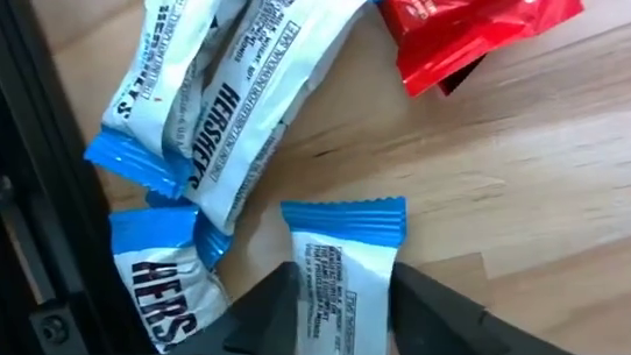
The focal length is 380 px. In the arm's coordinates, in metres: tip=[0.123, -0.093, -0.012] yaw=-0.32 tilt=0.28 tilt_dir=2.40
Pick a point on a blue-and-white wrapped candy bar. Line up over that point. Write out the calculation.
Blue-and-white wrapped candy bar: at (341, 290)
Where the gripper would land: (345, 278)
Offset right in the image ~ 0.001 m
Offset up in the image ~ 0.003 m
Image right, in the arm's axes = (cos(yaw), sin(yaw)) = (cos(-0.32), sin(-0.32)) = (0.949, -0.315)
Image up, in the arm's axes = (-sin(yaw), cos(yaw)) = (0.315, 0.949)
Move = offset right * image right + offset up * image up = 0.001 * (0.949, -0.315) + 0.003 * (0.315, 0.949) = (0.002, 0.003) m
Target = tip + move = (0.123, -0.093) + (0.002, 0.003) = (0.125, -0.090) m
Distance to move = sqrt(0.002**2 + 0.003**2) = 0.004 m
Lined up before the move (within 0.02 m)? 0.004 < 0.02, so yes
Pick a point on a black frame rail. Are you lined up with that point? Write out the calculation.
Black frame rail: at (5, 199)
Where the gripper would land: (345, 278)
Offset right in the image ~ -0.100 m
Offset up in the image ~ 0.022 m
Image right, in the arm's axes = (cos(yaw), sin(yaw)) = (cos(-0.32), sin(-0.32)) = (0.949, -0.315)
Image up, in the arm's axes = (-sin(yaw), cos(yaw)) = (0.315, 0.949)
Move = offset right * image right + offset up * image up = -0.100 * (0.949, -0.315) + 0.022 * (0.315, 0.949) = (-0.088, 0.052) m
Target = tip + move = (0.123, -0.093) + (-0.088, 0.052) = (0.035, -0.041) m
Distance to move = sqrt((-0.088)**2 + 0.052**2) = 0.102 m
Lined up (within 0.02 m)? 0.102 >= 0.02, so no
